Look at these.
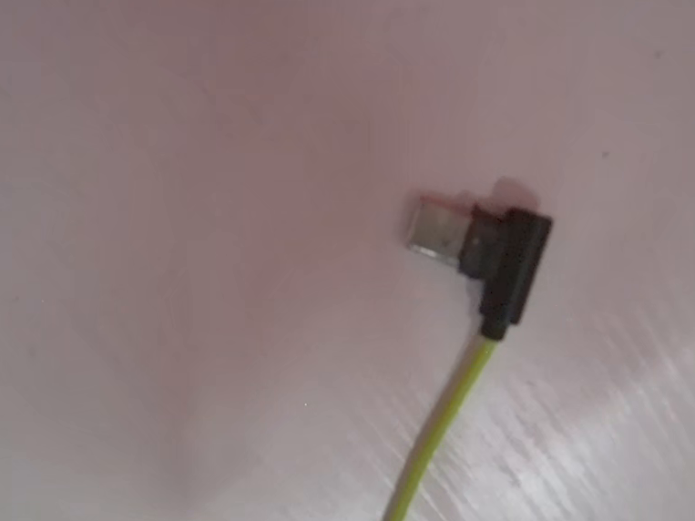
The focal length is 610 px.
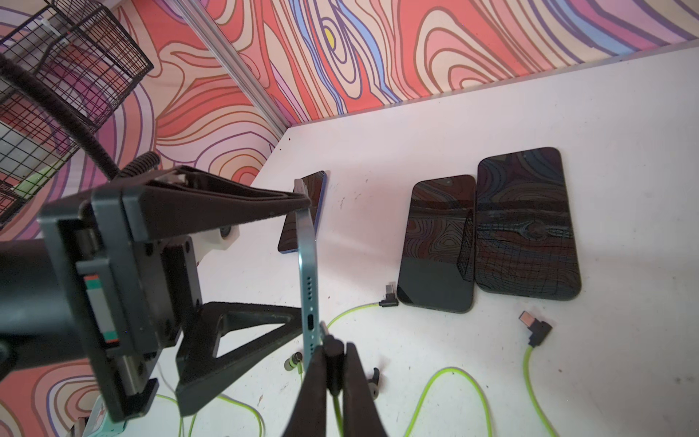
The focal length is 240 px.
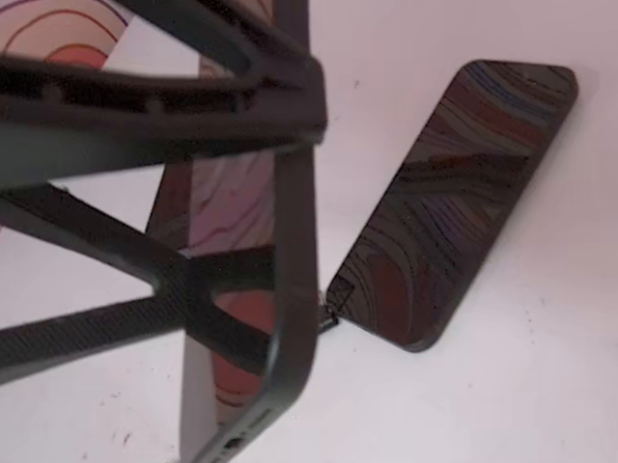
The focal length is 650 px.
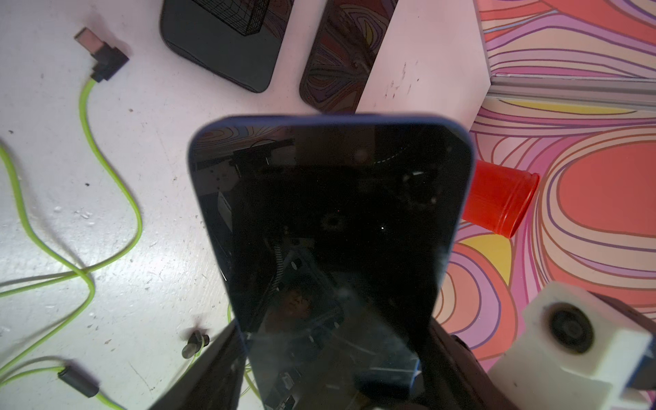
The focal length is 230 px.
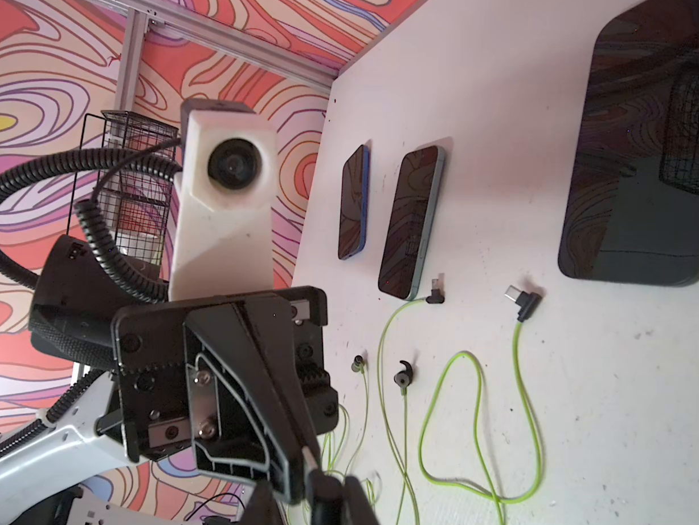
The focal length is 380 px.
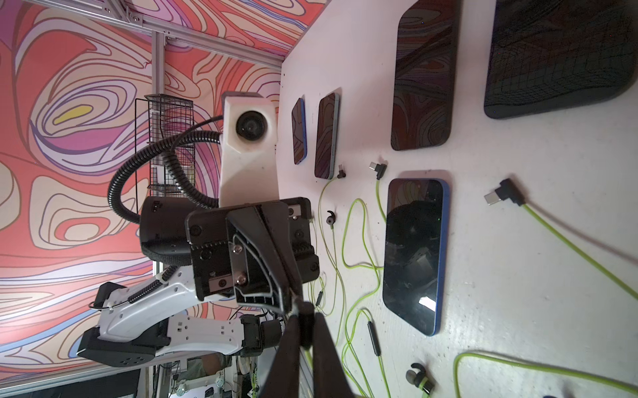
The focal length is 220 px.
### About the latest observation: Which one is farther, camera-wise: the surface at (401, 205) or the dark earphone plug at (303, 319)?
the surface at (401, 205)

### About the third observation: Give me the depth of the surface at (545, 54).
35.4 cm

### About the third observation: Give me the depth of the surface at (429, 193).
33.8 cm

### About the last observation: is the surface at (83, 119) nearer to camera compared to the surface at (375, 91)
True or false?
false

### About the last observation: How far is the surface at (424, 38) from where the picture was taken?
24.1 cm

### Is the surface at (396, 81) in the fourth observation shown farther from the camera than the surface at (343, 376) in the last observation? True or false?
true

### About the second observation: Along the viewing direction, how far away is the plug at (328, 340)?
9.3 cm

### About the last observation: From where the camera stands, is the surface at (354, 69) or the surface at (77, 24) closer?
the surface at (354, 69)

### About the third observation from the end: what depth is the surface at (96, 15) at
11.8 cm

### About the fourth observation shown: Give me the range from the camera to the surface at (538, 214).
45.3 cm

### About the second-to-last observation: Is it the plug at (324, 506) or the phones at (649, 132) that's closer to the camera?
the plug

